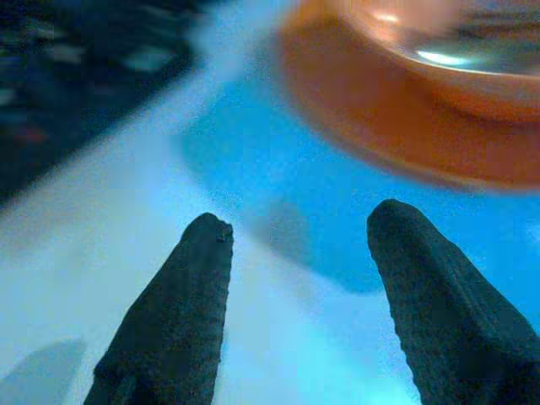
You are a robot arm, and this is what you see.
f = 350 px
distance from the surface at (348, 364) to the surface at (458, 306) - 0.074 meters.
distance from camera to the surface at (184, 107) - 0.220 meters.
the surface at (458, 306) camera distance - 0.061 meters.
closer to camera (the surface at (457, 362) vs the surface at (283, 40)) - The surface at (457, 362).
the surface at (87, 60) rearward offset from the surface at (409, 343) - 0.126 meters.
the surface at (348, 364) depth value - 0.122 meters.
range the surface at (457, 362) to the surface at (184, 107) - 0.205 meters.
